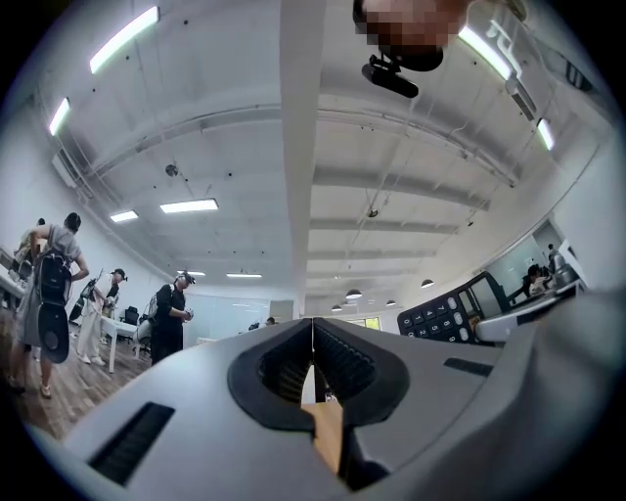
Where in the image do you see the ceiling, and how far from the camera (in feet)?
<197, 148>, 6 feet
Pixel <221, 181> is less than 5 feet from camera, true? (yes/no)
No.
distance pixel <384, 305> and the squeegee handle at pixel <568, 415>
I'd need a view that shows the squeegee handle, and this one doesn't.
